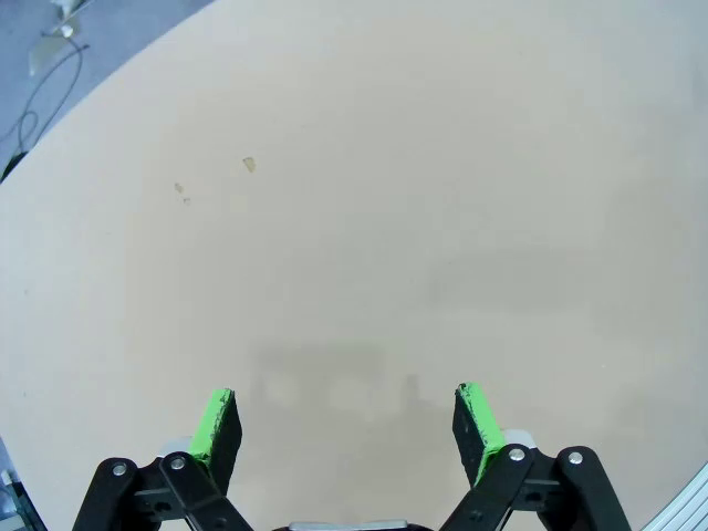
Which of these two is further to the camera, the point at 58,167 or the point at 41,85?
the point at 41,85

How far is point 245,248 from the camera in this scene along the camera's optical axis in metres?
0.259

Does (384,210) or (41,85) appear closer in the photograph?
(384,210)

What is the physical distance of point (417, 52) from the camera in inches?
10.63

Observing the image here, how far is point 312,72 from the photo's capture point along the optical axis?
272mm

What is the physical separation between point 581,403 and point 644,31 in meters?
0.362

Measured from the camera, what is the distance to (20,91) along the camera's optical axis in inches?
44.56

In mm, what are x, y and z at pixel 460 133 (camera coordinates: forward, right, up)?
(261, 81, 98)

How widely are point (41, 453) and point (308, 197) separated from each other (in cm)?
30.8

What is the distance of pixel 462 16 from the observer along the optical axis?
27.3 cm

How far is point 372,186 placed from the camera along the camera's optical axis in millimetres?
259

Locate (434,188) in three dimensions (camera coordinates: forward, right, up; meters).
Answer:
(0.257, 0.059, 0.057)

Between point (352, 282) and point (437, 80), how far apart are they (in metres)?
0.161

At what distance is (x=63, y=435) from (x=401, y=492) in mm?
263

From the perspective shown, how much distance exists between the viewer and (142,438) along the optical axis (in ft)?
0.805

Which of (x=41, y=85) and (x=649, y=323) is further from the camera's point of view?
(x=41, y=85)

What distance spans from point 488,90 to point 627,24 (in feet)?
0.669

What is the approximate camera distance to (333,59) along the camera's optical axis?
0.272m

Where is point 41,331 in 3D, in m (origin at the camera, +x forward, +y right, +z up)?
(0.259, -0.247, -0.047)

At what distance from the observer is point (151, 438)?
24.5 cm

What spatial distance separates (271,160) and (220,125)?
0.051 meters
